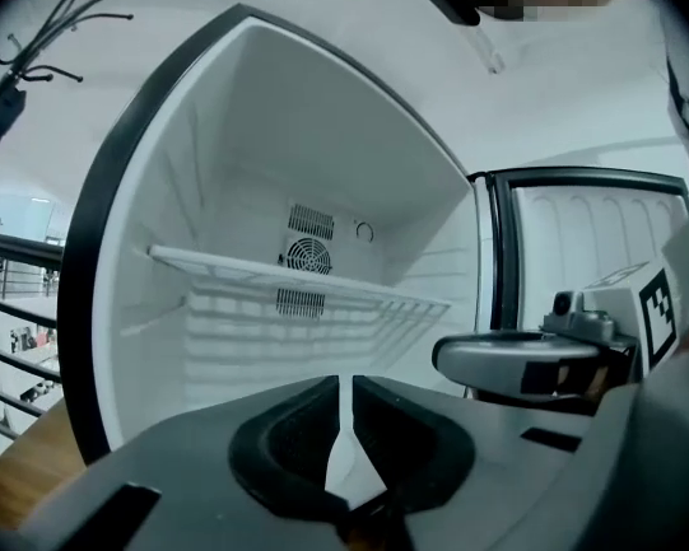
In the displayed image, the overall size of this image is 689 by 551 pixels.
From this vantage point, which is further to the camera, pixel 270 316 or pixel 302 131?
pixel 270 316

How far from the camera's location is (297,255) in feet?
1.05

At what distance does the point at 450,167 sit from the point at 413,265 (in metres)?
0.18

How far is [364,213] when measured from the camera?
0.40m

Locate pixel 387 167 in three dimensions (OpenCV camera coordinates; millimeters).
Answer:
(66, -167, 273)

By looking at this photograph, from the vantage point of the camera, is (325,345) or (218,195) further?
(325,345)

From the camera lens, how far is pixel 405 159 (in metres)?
0.25

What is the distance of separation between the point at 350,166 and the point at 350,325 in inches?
11.43

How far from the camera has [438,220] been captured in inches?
12.89

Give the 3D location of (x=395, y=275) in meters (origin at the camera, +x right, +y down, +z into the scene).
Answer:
(0.105, 0.000, 0.391)

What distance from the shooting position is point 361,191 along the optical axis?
1.109 feet

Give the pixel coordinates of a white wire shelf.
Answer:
[306, 286]

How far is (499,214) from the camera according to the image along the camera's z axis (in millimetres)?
245

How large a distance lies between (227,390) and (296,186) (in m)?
0.36

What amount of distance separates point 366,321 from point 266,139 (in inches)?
14.55

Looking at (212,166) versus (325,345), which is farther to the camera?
(325,345)

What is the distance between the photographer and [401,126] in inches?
7.81

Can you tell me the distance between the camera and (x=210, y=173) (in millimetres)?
209
